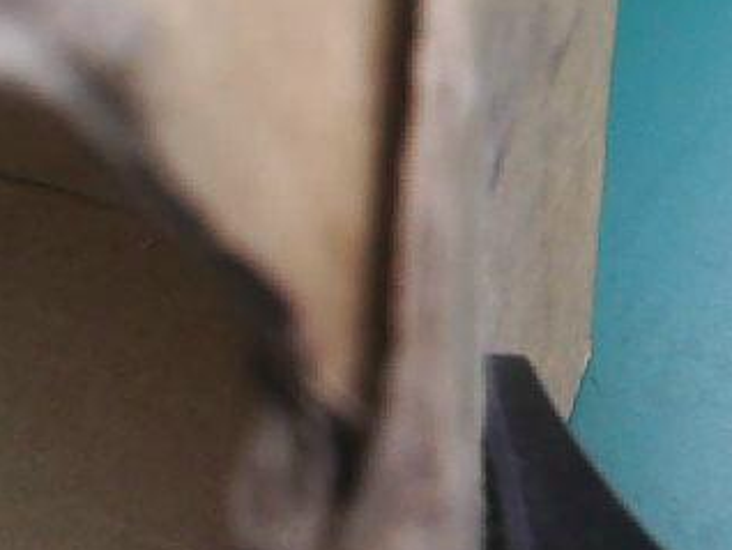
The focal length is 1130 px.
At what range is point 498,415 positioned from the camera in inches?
4.12

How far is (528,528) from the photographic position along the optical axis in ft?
0.29

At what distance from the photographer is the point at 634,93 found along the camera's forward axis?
25.1 cm

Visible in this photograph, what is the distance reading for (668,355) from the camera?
0.23 m

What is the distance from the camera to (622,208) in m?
0.24

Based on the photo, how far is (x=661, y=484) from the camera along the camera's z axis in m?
0.22

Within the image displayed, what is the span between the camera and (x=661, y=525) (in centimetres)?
21.9

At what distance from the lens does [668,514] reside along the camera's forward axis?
22.0cm
